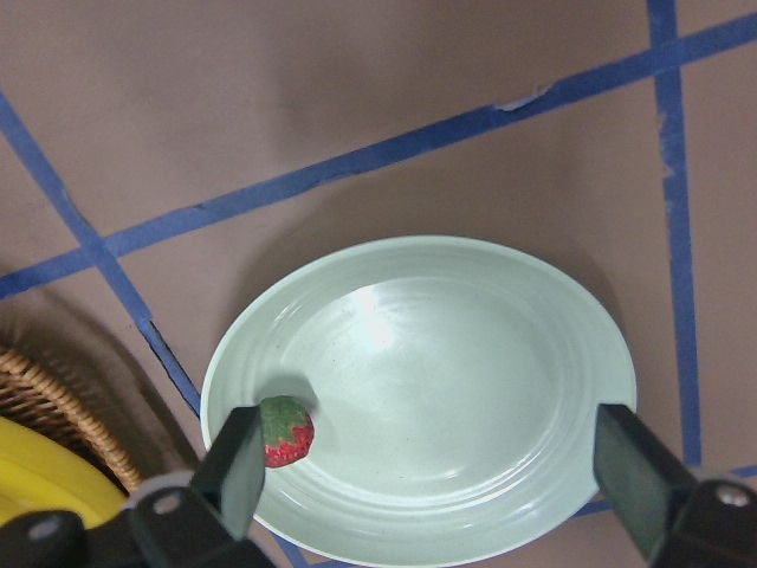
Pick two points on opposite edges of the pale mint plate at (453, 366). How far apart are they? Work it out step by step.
Actual span ~ 19.1 cm
Edges: (202, 401), (634, 401)
Apparent span = 634 - 202 = 432 px
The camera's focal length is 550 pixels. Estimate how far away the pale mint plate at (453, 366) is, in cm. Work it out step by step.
Depth = focal length * actual span / apparent span = 550 * 19.1 / 432 = 24.3 cm
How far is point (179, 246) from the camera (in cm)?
23.2
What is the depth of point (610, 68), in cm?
20.1
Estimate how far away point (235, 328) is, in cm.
22.2
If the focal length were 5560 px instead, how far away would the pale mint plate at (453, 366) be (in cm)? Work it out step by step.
Depth = focal length * actual span / apparent span = 5560 * 19.1 / 432 = 245.8 cm
